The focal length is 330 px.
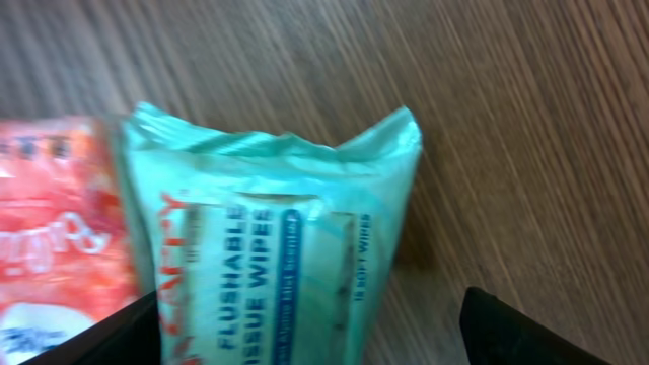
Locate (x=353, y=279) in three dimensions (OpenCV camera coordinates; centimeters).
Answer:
(0.8, 2.4, 7.9)

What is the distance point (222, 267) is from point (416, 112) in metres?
0.075

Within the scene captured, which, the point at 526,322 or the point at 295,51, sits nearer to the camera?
the point at 526,322

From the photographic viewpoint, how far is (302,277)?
0.076m

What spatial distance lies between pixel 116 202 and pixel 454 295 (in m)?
0.107

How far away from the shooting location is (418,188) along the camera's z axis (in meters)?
0.108

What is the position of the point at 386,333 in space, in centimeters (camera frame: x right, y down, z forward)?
(2.3, 5.2, 11.3)

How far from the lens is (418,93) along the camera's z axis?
0.106m

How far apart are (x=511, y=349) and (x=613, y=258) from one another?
6.8 centimetres

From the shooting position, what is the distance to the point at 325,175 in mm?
80

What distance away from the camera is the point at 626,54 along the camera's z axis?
0.103 m

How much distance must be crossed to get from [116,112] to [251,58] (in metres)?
0.050

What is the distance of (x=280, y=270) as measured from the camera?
0.075 m

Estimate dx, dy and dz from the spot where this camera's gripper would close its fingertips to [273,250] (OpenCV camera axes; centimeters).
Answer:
(-1.1, -1.9, -2.0)

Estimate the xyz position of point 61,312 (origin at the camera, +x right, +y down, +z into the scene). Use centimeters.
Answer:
(-6.9, 3.5, 8.6)

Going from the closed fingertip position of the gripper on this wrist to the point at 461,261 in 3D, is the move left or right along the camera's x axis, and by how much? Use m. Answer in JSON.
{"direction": "right", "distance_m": 0.047}

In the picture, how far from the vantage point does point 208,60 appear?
0.107 metres

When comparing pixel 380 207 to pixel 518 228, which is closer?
pixel 380 207

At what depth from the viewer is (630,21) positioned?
0.335 feet

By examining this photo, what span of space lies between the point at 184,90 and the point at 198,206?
52mm

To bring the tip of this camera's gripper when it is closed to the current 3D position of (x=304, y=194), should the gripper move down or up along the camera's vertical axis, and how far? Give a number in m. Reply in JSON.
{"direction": "up", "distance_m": 0.032}

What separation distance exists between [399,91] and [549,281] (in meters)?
0.081

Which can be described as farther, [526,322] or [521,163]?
[521,163]

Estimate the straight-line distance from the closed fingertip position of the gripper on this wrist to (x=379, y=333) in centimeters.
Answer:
3.2

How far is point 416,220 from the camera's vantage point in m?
0.109
